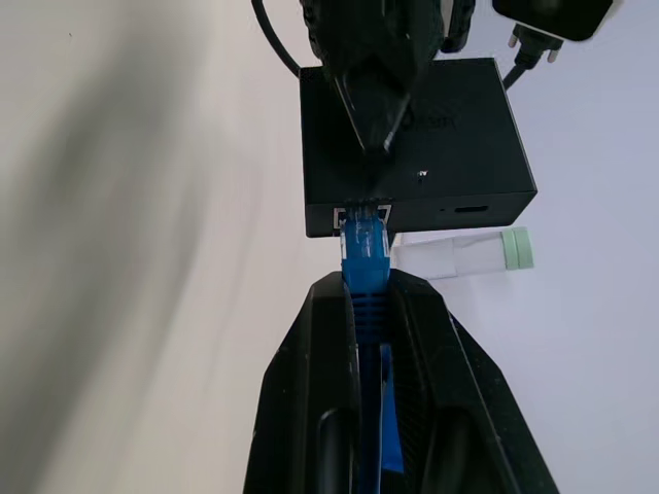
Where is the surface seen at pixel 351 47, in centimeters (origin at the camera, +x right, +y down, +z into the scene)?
(0.7, -4.8, 9.7)

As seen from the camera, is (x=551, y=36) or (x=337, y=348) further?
(x=551, y=36)

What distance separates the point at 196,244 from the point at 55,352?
9.6 cm

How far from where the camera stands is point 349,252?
0.094 meters

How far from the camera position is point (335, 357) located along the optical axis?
0.065 m

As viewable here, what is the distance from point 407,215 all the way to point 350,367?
0.166 feet

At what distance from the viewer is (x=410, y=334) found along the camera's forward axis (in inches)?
2.73

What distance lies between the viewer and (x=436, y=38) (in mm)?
103

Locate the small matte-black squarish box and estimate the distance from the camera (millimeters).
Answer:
[411, 143], 103 millimeters

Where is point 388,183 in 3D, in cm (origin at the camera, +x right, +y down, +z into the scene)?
(1.6, -1.5, 9.9)

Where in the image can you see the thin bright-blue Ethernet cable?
(365, 272)

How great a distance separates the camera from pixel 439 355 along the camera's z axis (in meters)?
0.065

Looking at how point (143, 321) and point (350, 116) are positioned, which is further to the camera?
point (143, 321)

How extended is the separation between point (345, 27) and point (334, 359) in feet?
0.248

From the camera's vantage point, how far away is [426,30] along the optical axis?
0.099m

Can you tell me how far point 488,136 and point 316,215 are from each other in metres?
0.050

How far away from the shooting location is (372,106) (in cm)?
9.5

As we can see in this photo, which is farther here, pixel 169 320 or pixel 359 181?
pixel 169 320

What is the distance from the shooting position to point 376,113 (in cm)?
9.4
